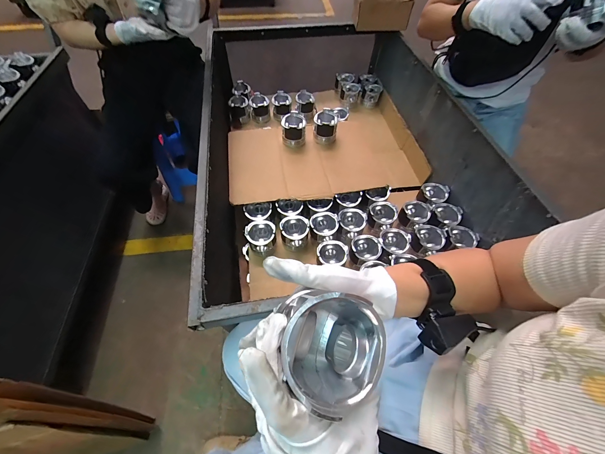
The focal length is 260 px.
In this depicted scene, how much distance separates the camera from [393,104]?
113.7 centimetres

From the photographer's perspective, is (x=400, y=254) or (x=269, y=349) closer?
(x=269, y=349)

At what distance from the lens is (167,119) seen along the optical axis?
3.499 feet

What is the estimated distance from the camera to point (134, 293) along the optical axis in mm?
1126

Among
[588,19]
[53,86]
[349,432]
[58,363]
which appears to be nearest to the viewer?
[349,432]

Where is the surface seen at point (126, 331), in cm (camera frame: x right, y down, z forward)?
(-70.2, 41.8, 103.4)

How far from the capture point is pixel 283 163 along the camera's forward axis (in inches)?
34.14

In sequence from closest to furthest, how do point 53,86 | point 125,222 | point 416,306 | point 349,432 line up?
point 349,432 < point 416,306 < point 53,86 < point 125,222

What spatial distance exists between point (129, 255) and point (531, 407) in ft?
4.72

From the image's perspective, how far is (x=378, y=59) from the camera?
119.1cm

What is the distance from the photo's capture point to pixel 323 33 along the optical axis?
111.5 centimetres

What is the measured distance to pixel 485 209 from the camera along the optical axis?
0.71 metres

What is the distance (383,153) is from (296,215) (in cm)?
52.4

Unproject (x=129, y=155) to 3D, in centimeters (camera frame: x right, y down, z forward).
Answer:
(-75.3, -31.3, 112.7)

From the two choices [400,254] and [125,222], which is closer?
[400,254]

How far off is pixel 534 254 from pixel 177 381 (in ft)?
3.63

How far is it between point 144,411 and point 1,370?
408mm

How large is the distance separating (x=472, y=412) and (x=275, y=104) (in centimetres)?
115.0

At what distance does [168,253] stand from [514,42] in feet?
4.63

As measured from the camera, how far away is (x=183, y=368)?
3.182 ft

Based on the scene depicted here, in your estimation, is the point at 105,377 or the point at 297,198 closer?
the point at 297,198

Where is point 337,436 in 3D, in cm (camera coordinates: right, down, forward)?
(2.4, 14.6, 18.1)

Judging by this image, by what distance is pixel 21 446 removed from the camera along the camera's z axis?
538mm
